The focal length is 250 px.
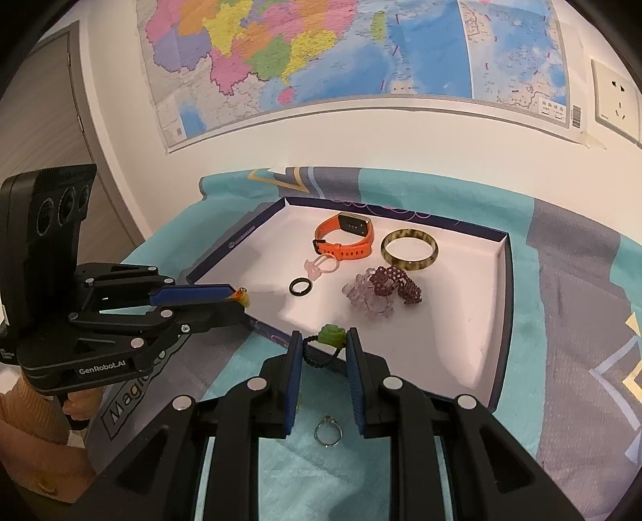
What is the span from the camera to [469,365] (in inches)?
5.89

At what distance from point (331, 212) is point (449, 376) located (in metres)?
0.240

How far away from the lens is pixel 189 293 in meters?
0.146

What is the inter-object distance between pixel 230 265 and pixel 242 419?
241 millimetres

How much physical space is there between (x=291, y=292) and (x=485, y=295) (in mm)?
185

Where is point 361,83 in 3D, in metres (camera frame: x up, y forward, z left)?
(0.262, 0.253, -0.053)

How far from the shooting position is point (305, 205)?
33.3 centimetres

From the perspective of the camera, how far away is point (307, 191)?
410 millimetres

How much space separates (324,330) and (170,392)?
16.7 centimetres

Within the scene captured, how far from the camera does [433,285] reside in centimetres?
21.1

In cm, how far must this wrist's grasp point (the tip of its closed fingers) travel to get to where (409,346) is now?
8.1

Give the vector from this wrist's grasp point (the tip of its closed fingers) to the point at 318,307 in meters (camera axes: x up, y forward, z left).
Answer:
(0.009, 0.090, 0.005)

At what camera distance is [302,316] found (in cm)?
21.5

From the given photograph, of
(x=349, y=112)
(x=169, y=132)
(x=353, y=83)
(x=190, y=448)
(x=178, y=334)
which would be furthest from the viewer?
(x=169, y=132)

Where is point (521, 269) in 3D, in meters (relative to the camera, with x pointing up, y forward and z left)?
(0.008, 0.194, -0.208)

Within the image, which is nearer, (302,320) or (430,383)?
(430,383)

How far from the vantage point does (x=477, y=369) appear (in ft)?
0.476

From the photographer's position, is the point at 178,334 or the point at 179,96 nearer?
the point at 178,334

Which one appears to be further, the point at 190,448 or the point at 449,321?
the point at 449,321

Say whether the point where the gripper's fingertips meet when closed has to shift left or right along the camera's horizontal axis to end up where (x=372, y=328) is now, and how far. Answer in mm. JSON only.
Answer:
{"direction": "right", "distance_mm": 39}

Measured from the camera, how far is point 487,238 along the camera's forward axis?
216 mm

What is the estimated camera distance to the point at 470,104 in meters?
0.201

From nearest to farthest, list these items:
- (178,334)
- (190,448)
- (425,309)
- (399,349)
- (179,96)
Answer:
(190,448) → (178,334) → (399,349) → (425,309) → (179,96)

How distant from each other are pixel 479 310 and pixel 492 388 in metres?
0.082

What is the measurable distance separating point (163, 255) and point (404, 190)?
400 millimetres

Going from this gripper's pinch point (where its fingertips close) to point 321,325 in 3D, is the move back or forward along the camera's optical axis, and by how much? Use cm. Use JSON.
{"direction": "forward", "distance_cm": 7.6}

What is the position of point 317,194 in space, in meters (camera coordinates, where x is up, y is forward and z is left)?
(0.141, 0.401, 0.008)
